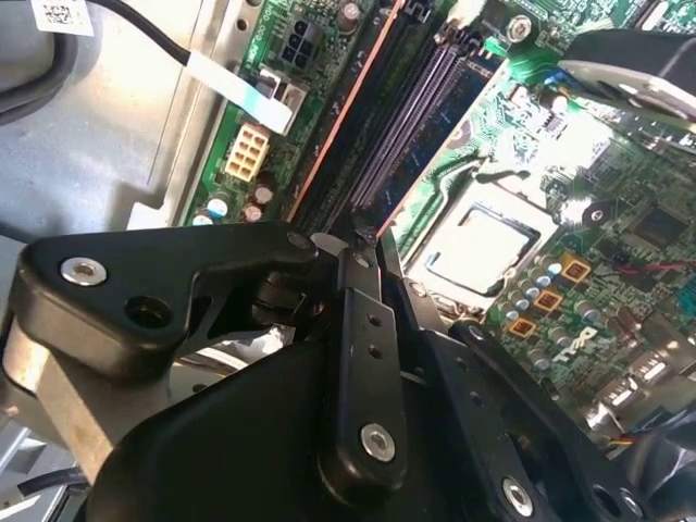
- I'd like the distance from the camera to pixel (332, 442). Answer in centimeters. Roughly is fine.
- 6 centimeters.
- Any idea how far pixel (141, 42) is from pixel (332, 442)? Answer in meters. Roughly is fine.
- 0.16 meters.
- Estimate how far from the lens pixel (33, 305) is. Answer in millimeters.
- 64 millimeters.
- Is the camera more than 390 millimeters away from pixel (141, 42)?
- No.
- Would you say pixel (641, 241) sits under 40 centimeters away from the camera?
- Yes.
